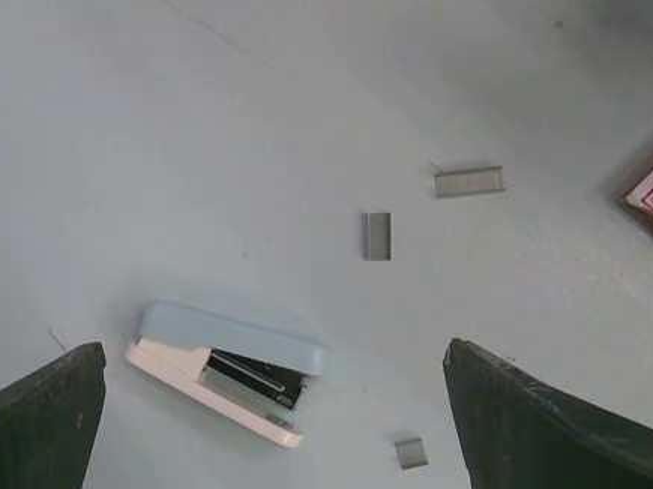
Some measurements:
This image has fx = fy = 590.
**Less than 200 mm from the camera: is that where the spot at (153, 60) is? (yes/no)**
no

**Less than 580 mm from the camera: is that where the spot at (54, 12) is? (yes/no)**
yes

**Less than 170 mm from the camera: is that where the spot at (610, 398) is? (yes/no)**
no

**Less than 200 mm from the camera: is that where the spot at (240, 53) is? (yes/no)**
no

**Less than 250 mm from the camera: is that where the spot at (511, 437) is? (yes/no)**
yes

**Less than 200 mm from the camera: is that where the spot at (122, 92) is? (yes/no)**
no

